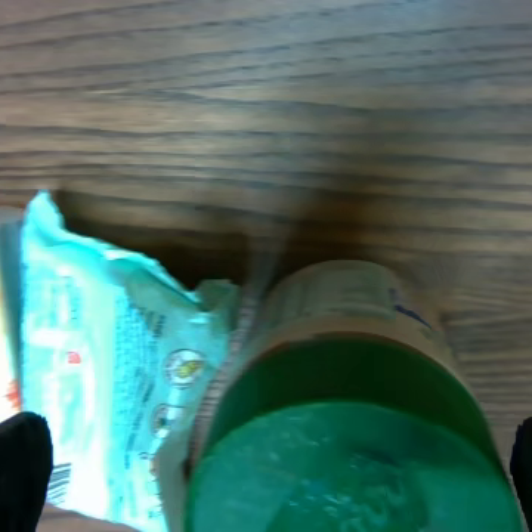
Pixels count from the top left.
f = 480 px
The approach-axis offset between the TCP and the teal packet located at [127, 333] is 5.3cm.
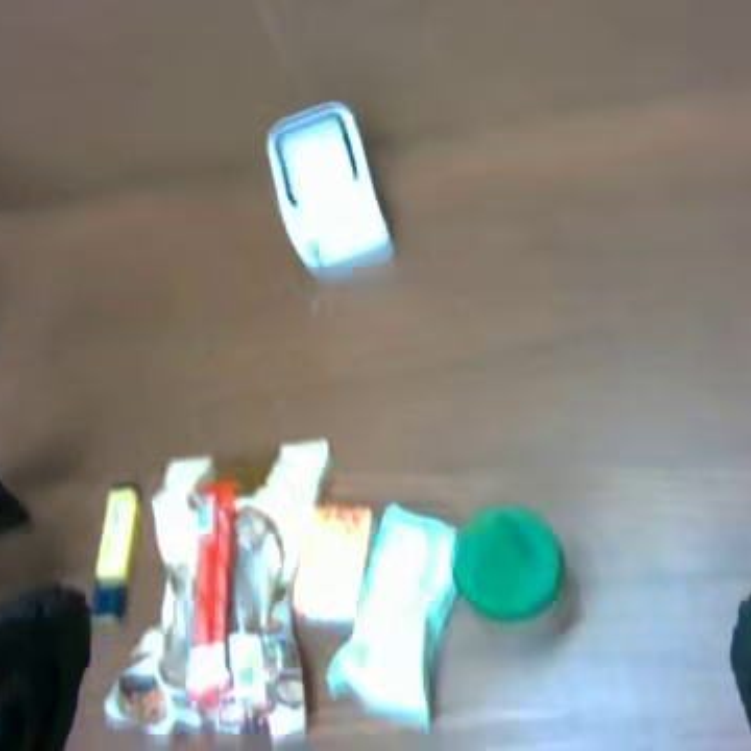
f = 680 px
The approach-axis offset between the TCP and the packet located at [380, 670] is 26.2cm.
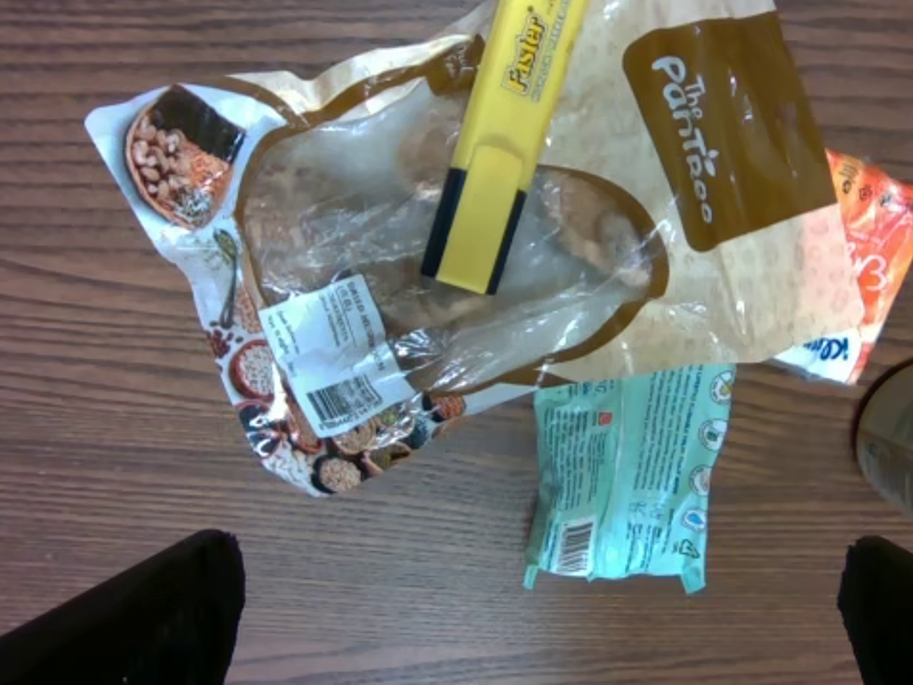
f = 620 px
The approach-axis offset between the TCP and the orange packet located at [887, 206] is 14.5cm.
